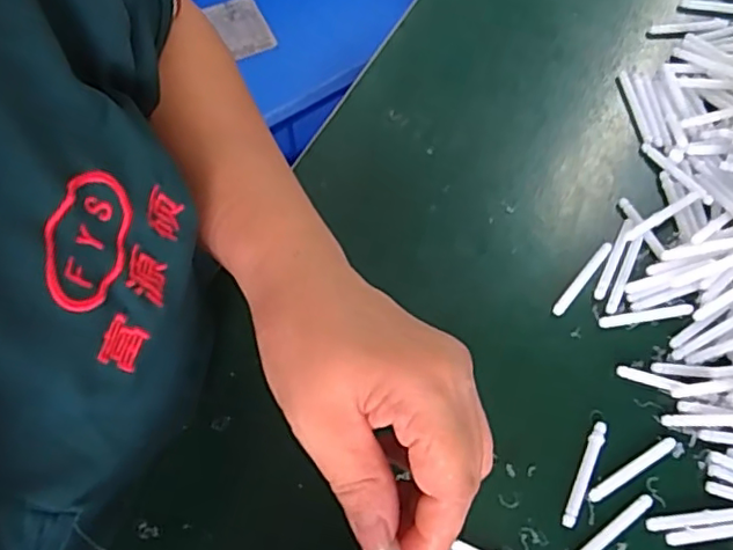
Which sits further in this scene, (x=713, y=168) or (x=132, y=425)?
(x=713, y=168)

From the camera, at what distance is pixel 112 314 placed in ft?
0.772

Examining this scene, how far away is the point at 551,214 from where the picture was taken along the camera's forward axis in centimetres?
41.4

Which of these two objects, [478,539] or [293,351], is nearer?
[293,351]

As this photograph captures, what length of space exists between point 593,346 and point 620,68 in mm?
205

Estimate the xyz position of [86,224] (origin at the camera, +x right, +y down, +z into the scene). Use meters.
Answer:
(-0.093, -0.017, 0.228)

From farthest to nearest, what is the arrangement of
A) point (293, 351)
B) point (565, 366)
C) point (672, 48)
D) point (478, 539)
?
point (672, 48) > point (565, 366) > point (478, 539) > point (293, 351)

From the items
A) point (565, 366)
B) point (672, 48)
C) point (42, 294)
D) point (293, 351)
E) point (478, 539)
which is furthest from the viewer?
point (672, 48)

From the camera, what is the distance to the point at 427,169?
0.426 metres

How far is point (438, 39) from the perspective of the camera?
46.1 cm

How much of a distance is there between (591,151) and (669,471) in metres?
0.208

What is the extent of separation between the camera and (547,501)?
35.0 centimetres

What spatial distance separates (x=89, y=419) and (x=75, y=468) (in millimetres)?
17

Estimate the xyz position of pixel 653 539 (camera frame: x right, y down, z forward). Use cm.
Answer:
(15.4, 14.1, 34.2)

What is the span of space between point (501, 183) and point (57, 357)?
0.288 meters

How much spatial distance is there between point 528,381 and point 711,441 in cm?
10.7

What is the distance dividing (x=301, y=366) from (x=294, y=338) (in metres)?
0.011

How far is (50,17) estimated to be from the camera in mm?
219

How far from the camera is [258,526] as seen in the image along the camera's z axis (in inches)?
13.61

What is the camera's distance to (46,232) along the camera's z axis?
214 mm

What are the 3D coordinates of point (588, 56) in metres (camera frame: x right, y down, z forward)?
(0.157, -0.154, 0.456)

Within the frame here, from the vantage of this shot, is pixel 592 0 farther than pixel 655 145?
Yes

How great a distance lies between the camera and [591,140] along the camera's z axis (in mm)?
434
